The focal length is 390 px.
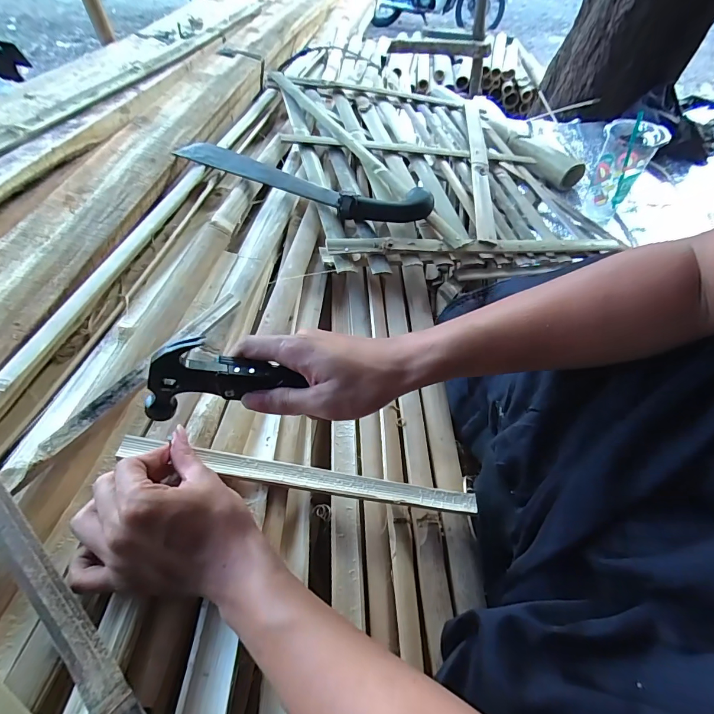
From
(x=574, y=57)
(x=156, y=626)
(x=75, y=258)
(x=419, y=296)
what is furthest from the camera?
(x=574, y=57)

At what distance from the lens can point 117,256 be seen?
429mm

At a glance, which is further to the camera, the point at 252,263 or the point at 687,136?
the point at 687,136

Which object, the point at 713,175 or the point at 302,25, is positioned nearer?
the point at 713,175

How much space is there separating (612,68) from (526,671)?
1212 millimetres

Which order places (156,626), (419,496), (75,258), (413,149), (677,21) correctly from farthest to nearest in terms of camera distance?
(677,21) > (413,149) > (75,258) > (419,496) > (156,626)

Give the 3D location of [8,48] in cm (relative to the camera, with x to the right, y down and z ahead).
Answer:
(-152.4, -134.8, 169.4)

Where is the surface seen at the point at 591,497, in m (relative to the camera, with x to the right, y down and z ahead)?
(0.182, 0.109, 0.301)

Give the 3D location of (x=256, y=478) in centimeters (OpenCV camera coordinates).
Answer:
(-8.8, 10.7, 34.2)

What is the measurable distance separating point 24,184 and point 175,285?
1.074ft

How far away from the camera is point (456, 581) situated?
36.3cm

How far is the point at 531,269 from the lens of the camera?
0.592 meters

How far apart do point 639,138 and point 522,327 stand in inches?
23.37

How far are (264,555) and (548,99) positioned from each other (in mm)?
1311

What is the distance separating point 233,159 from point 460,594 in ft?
1.991

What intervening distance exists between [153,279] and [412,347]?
337 millimetres

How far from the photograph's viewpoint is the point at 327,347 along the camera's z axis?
288mm

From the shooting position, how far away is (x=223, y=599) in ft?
0.848

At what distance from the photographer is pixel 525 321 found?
11.47 inches

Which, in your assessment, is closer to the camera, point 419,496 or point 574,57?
point 419,496

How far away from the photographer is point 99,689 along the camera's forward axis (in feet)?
0.767

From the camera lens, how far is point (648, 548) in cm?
28.7

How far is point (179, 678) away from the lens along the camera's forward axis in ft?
0.879
